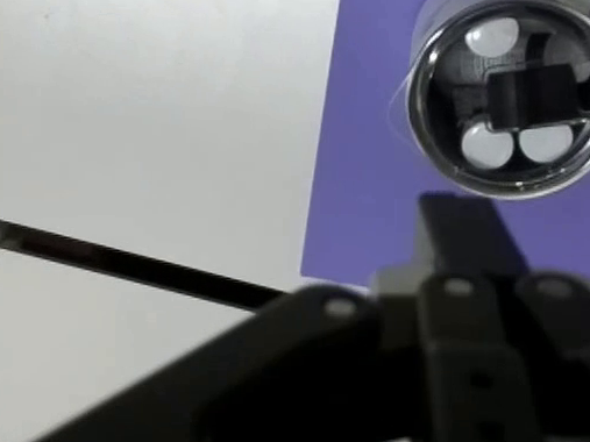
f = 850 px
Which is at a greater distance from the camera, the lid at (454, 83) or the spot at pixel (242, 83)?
the spot at pixel (242, 83)

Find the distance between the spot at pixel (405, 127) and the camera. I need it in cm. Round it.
45 centimeters

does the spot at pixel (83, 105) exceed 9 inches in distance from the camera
yes

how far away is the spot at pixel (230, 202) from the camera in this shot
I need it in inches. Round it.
19 inches

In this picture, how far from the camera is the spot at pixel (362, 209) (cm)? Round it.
48 centimeters

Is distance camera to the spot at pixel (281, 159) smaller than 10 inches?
no

